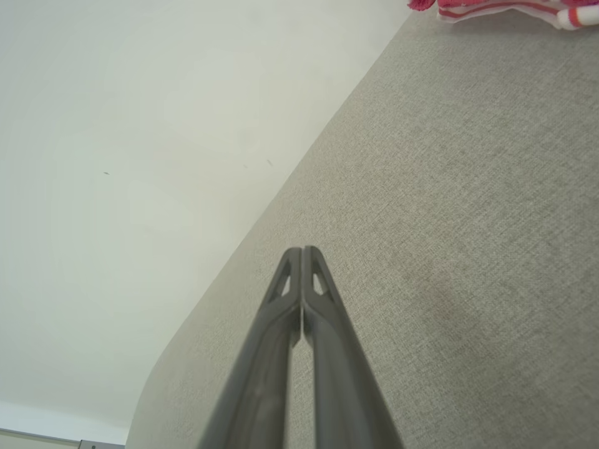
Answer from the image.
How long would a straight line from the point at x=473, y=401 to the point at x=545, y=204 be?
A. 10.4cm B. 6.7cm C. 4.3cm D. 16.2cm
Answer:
A.
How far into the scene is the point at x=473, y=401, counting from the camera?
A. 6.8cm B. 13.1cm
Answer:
B.
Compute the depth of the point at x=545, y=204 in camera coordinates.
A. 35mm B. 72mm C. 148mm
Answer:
C.
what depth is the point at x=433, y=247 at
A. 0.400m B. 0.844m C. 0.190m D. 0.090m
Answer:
C.
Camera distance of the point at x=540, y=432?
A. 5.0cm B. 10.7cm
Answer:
B.
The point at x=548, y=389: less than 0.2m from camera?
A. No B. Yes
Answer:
B.
